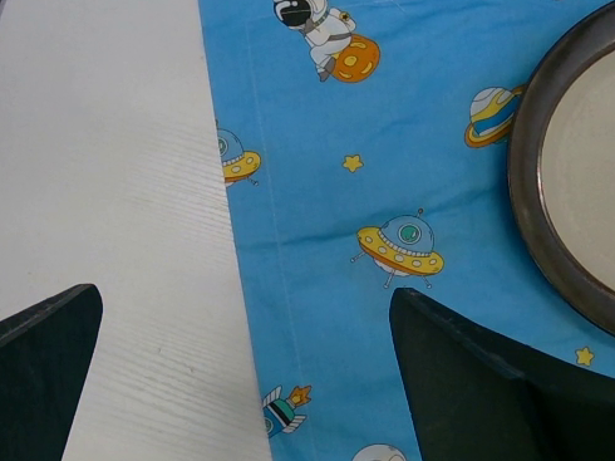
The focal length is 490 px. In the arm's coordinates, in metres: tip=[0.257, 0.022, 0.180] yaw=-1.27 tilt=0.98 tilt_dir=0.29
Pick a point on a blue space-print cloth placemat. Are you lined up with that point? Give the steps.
Blue space-print cloth placemat: pixel (367, 82)
Where the gripper would land, going straight down: (251, 292)
Error right in the image ≈ 0.076 m
Error up in the image ≈ 0.138 m
Image right, in the arm's axes = (cos(yaw), sin(yaw)) = (cos(-1.27), sin(-1.27)) = (0.296, -0.955)
Image up, in the arm's axes = (-sin(yaw), cos(yaw)) = (0.955, 0.296)
Move = error right × image right + error up × image up = 0.076 × (0.296, -0.955) + 0.138 × (0.955, 0.296) = (0.154, -0.032) m
Goal = tip + move = (0.257, 0.022) + (0.154, -0.032) = (0.411, -0.010) m
Distance to move = √(0.154² + (-0.032)²) = 0.157 m
Lined up (within 0.02 m)? 0.157 ≥ 0.02, so no
